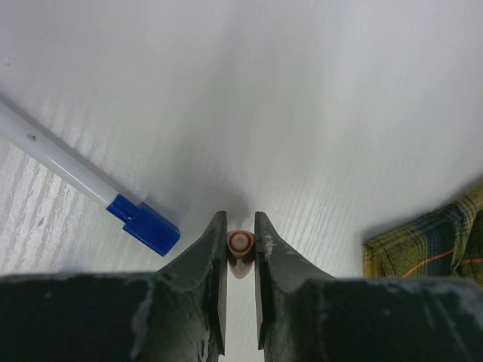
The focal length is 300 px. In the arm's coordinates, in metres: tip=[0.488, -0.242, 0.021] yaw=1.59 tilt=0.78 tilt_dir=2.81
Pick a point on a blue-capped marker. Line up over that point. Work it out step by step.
Blue-capped marker: at (146, 225)
Where the gripper would land: (238, 216)
Gap right in the image ≈ -0.045 m
Gap up in the image ≈ 0.002 m
Image right, in the arm's axes = (cos(yaw), sin(yaw)) = (cos(1.59), sin(1.59)) = (-0.019, 1.000)
Image up, in the arm's axes = (-sin(yaw), cos(yaw)) = (-1.000, -0.019)
Move = gap right · image right + gap up · image up = -0.045 · (-0.019, 1.000) + 0.002 · (-1.000, -0.019) = (-0.001, -0.045) m
New position = tip + move = (0.488, -0.242) + (-0.001, -0.045) = (0.487, -0.287) m
Length of the move = √((-0.001)² + (-0.045)²) = 0.045 m
Lined up before the move (within 0.02 m)? 0.045 ≥ 0.02, so no
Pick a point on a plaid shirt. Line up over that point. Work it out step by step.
Plaid shirt: at (441, 243)
Where the gripper would land: (238, 216)
Gap right in the image ≈ 0.127 m
Gap up in the image ≈ -0.025 m
Image right, in the arm's axes = (cos(yaw), sin(yaw)) = (cos(1.59), sin(1.59)) = (-0.019, 1.000)
Image up, in the arm's axes = (-sin(yaw), cos(yaw)) = (-1.000, -0.019)
Move = gap right · image right + gap up · image up = 0.127 · (-0.019, 1.000) + (-0.025) · (-1.000, -0.019) = (0.023, 0.127) m
New position = tip + move = (0.488, -0.242) + (0.023, 0.127) = (0.511, -0.115) m
Length of the move = √(0.023² + 0.127²) = 0.129 m
Lined up before the move (within 0.02 m)? 0.129 ≥ 0.02, so no
